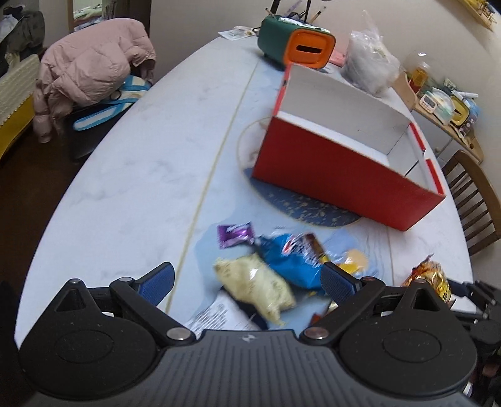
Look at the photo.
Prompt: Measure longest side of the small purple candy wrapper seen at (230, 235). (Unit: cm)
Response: 4.2

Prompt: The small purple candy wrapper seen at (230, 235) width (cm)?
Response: 2.5

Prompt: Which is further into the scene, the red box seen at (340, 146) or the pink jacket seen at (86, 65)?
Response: pink jacket

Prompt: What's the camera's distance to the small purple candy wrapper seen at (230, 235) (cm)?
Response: 27.2

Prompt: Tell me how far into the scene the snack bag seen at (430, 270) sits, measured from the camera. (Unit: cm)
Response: 22.5

